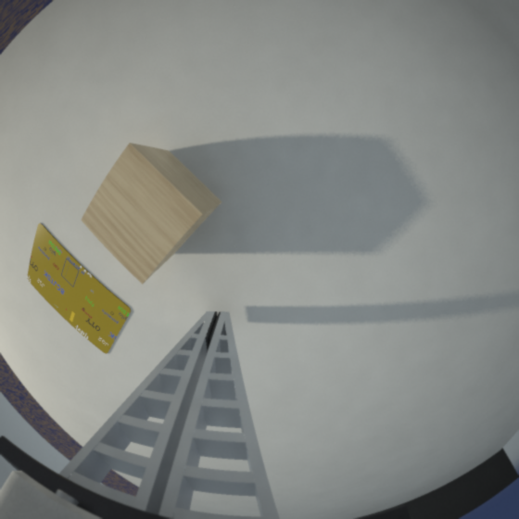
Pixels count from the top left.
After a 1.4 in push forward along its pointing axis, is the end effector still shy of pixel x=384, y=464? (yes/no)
no
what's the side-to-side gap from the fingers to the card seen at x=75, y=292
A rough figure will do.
10 cm to the left
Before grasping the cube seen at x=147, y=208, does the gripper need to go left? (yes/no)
yes
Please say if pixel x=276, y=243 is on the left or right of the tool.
right
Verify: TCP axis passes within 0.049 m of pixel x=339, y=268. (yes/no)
no
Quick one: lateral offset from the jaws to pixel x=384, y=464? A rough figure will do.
18 cm to the right
